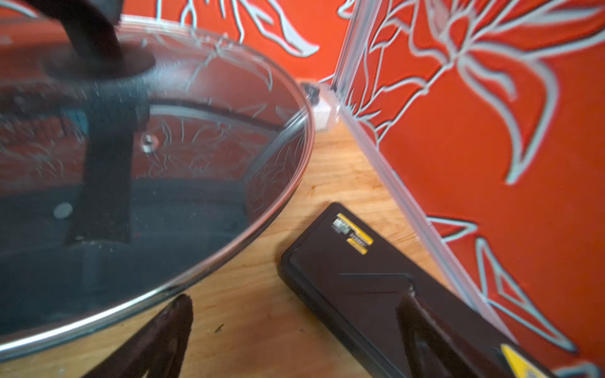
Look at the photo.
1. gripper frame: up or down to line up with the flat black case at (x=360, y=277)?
down
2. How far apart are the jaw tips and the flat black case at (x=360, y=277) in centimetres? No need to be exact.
10
